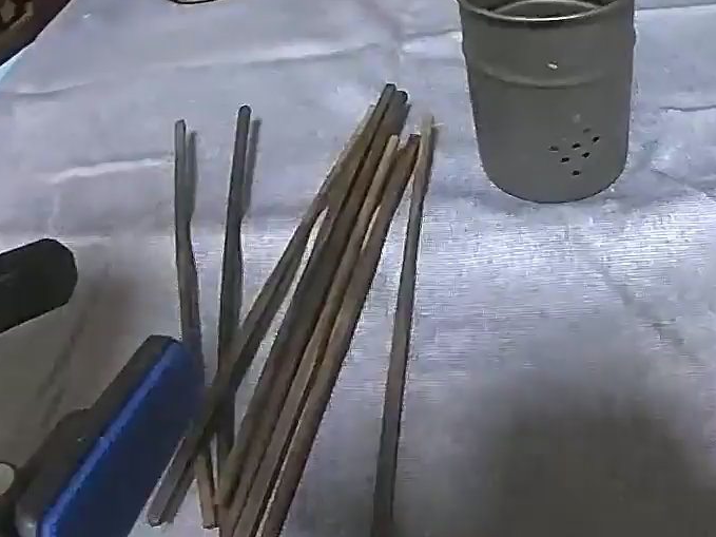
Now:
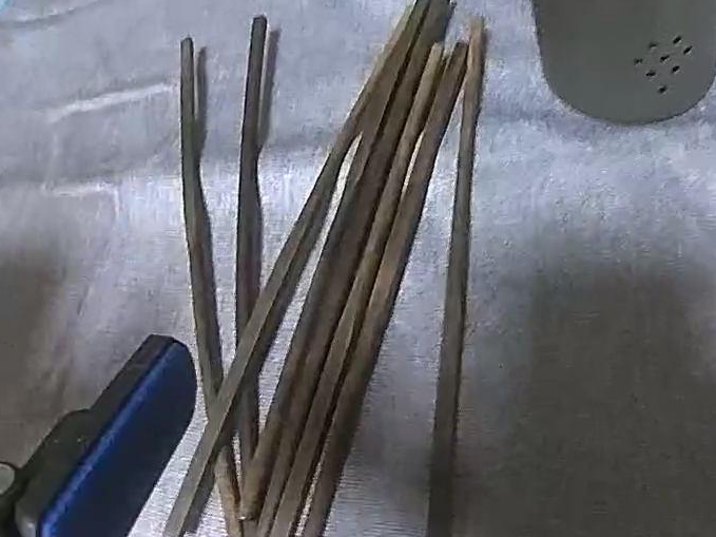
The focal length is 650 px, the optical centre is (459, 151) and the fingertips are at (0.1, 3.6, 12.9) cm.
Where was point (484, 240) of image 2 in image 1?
[426, 290]
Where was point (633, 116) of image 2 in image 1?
[553, 196]
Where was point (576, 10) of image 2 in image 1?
[505, 108]
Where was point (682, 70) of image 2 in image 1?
[592, 156]
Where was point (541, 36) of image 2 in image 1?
[479, 131]
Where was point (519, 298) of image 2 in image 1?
[454, 336]
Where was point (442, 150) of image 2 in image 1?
[394, 220]
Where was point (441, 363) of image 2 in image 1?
[387, 386]
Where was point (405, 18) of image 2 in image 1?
[368, 114]
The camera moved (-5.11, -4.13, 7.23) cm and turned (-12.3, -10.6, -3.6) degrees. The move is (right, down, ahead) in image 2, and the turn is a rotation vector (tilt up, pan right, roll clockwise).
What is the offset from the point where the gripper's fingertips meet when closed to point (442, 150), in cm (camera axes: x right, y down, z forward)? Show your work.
Match in image 1: (394, 220)
Lens distortion: too large to triangulate
Depth ≈ 25.6 cm
Right of the camera = (x − centre x) × depth / focal length = (442 − 459) × 25.6 / 650 = -0.7 cm
Down from the camera = (y − centre y) × depth / focal length = (150 − 151) × 25.6 / 650 = 0.0 cm
Offset = (right, down, depth) − fingertips = (-0.7, 0.0, 25.6) − (0.1, 3.6, 12.9) = (-0.8, -3.6, 12.7) cm
Between the fingers? no
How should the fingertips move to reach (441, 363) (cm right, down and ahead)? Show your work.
Match in image 1: (387, 386)
Lens distortion: too large to triangulate
Depth ≈ 20.1 cm
Right of the camera ≈ -0.6 cm
Down from the camera ≈ 6.8 cm
Offset = (right, down, depth) − fingertips = (-0.6, 6.8, 20.1) − (0.1, 3.6, 12.9) = (-0.7, 3.2, 7.2) cm
Between the fingers? no
